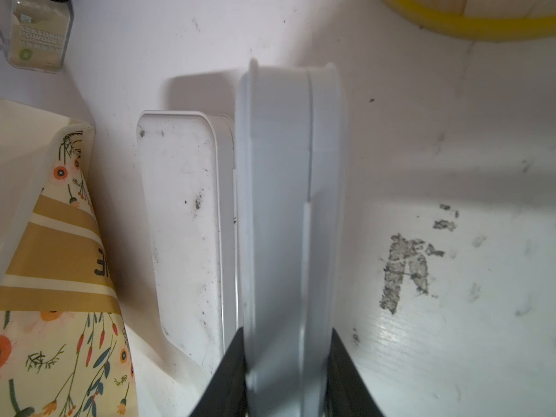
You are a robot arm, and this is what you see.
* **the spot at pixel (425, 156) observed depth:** 108 millimetres.
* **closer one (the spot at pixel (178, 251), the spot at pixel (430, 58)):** The spot at pixel (430, 58).
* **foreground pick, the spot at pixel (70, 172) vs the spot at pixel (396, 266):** The spot at pixel (396, 266).
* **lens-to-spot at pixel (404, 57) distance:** 104 millimetres.
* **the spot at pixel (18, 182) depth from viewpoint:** 230 millimetres.
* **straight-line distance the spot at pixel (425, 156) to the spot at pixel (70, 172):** 336 millimetres.
